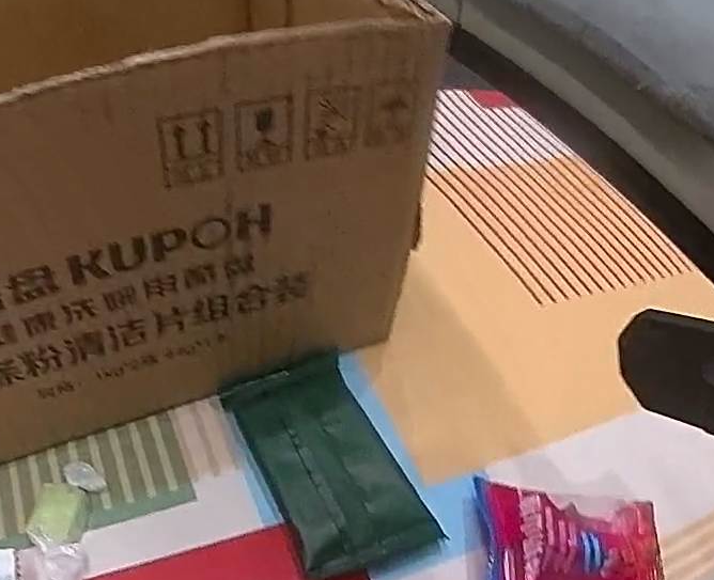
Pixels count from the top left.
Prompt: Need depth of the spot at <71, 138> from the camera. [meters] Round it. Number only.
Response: 0.15

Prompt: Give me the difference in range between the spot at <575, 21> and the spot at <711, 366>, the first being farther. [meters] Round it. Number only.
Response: 0.89

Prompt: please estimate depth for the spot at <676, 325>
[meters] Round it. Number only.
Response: 0.11

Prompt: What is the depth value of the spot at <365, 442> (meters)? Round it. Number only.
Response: 0.24

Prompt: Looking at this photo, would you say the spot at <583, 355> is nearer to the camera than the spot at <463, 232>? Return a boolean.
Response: True

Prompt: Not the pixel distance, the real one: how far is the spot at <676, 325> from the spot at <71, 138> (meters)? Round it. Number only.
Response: 0.14

